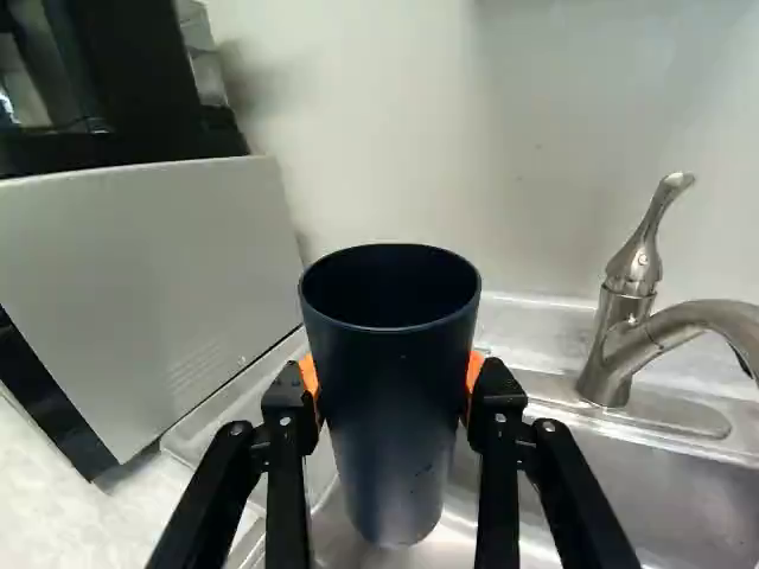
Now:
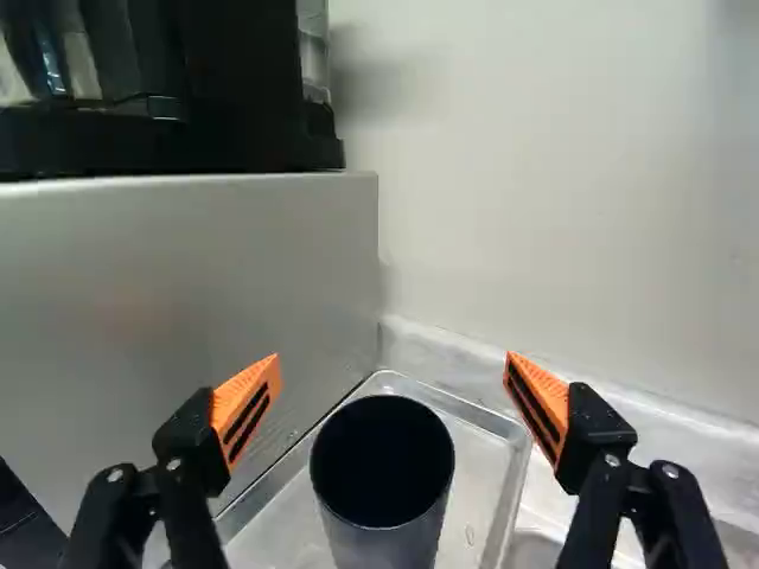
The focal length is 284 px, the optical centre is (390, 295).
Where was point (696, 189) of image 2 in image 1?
[484, 138]
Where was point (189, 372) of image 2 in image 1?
[142, 300]
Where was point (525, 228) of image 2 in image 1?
[392, 184]
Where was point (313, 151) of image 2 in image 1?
[217, 143]
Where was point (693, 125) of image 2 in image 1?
[472, 94]
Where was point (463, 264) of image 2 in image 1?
[359, 221]
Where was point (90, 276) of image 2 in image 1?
[67, 231]
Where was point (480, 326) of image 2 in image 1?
hidden
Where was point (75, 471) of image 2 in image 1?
[72, 359]
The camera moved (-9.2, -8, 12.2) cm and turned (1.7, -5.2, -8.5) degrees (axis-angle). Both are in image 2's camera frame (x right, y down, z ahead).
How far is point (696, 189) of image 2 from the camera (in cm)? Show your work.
Match in image 1: (484, 138)
Lens distortion: too large to triangulate
Depth ≈ 25.3 cm
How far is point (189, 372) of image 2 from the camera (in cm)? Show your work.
Match in image 1: (142, 300)
Lens distortion: small
Corrected for the turn = (142, 300) rotated by (-1.7, 5.2, 8.5) degrees = (186, 275)
Disparity in y = 275 - 372 = -97 px
Pixels from centre = 275 - 295 = -20 px
Depth = (focal length * move down - pixels from centre * move ahead) / disparity = (284 * (-8) - (-20) * 12.2) / (-97) = (-2272 - (-244)) / (-97) = -2028 / (-97) = 20.9 cm
